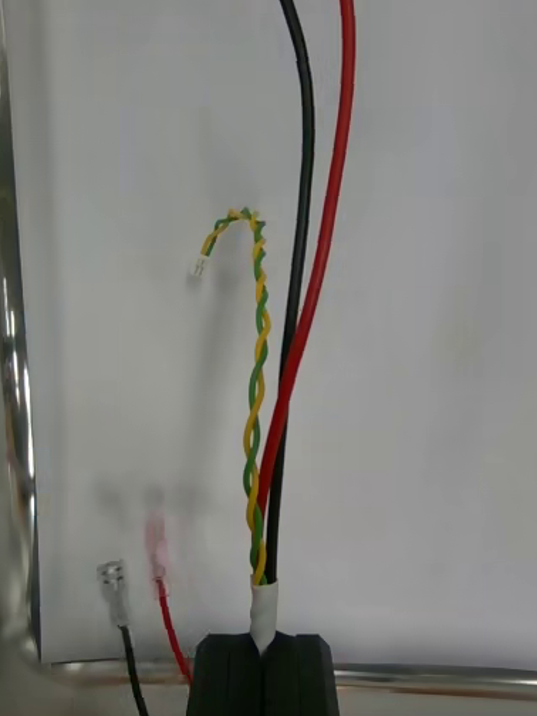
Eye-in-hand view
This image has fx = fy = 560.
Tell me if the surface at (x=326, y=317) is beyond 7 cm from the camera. Yes
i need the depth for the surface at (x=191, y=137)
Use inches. About 5.4 in from the camera.
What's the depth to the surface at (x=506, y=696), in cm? Roughly 17.7 cm.
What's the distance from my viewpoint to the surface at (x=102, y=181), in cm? Roughly 14.1 cm from the viewpoint.
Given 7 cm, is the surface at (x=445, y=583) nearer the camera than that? No
